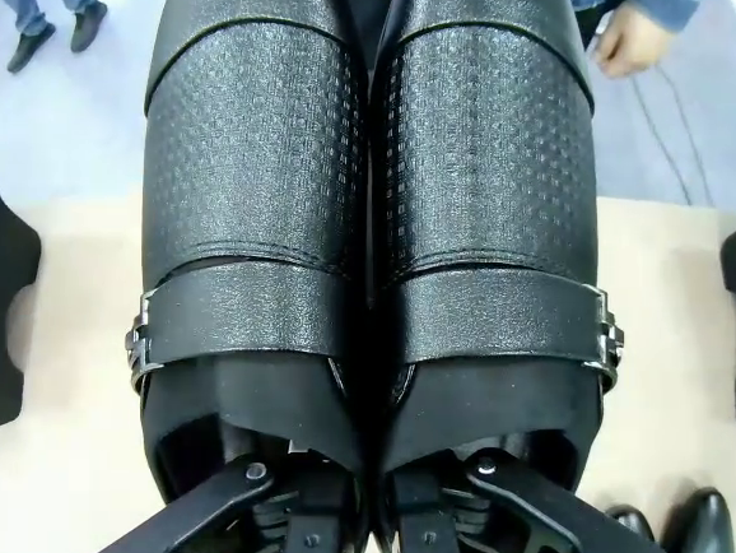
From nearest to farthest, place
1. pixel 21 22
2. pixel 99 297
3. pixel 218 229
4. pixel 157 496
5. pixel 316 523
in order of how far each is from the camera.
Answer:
1. pixel 316 523
2. pixel 218 229
3. pixel 157 496
4. pixel 99 297
5. pixel 21 22

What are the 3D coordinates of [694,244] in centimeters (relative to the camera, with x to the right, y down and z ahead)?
(29.0, -2.8, 33.8)

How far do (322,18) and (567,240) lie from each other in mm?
92

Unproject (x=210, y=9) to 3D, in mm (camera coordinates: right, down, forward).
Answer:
(-45, -77, 112)

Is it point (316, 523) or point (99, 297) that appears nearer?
point (316, 523)

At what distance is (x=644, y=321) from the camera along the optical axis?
320 millimetres

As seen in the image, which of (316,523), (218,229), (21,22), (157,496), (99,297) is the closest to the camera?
(316,523)

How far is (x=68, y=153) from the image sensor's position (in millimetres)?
1379

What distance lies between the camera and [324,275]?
0.365 feet

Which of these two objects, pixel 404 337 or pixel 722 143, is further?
pixel 722 143

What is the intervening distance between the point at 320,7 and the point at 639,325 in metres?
0.326

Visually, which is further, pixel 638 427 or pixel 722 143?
pixel 722 143

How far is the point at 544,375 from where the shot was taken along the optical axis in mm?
103

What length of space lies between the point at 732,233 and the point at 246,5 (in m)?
0.416

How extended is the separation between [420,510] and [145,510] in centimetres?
29.5

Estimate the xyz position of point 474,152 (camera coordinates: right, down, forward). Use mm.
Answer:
(27, -31, 112)

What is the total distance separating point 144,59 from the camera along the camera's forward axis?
1480mm

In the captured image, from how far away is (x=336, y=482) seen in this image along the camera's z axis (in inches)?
3.85

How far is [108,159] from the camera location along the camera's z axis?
136.3 cm

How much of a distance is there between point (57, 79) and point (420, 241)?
6.738ft

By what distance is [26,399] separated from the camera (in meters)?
0.309

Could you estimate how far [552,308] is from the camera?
0.345 ft
